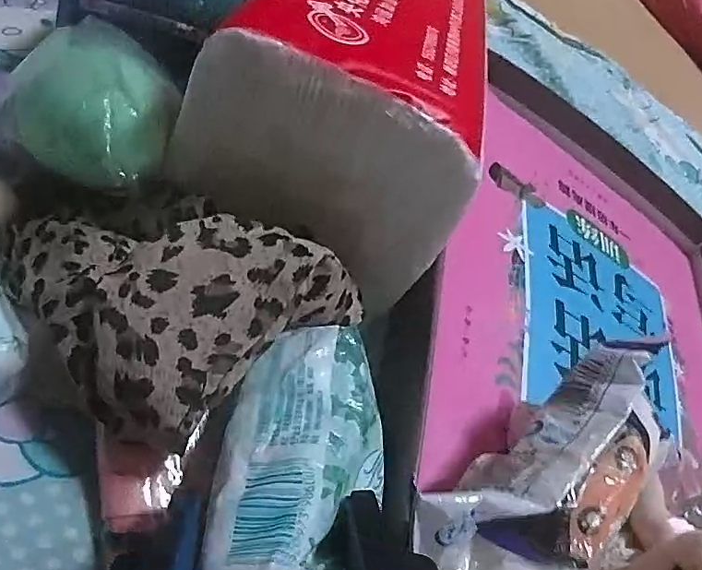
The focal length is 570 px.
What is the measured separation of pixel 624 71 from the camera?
533 millimetres

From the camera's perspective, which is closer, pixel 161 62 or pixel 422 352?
pixel 422 352

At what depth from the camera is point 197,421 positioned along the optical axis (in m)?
0.12

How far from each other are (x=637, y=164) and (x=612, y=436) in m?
0.25

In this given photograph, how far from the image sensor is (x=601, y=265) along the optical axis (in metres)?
0.28

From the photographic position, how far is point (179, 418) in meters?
0.11

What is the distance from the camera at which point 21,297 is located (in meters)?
0.13

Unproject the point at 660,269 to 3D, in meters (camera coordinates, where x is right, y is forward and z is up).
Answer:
(0.195, 0.322, 0.015)

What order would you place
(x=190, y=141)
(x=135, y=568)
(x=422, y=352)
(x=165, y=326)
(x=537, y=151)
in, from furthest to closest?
(x=537, y=151), (x=422, y=352), (x=190, y=141), (x=165, y=326), (x=135, y=568)

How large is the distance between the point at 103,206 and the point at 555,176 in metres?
0.25

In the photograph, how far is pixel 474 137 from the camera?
13.4 centimetres

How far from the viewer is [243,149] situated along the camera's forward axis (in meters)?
0.14

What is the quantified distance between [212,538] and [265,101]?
0.10m

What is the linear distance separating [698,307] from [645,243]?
5.9 centimetres

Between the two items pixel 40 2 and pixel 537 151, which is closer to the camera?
pixel 40 2

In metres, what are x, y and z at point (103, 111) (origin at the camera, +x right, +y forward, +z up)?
(-0.060, 0.129, 0.045)

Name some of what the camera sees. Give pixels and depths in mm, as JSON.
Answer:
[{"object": "pink-lined tray", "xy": [595, 244], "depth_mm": 293}, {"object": "leopard cloth", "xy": [171, 309], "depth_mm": 119}, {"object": "soft tissue pack", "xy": [291, 493], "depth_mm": 103}, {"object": "small pink plush bunny", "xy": [696, 567], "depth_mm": 138}]

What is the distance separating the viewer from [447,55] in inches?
5.94
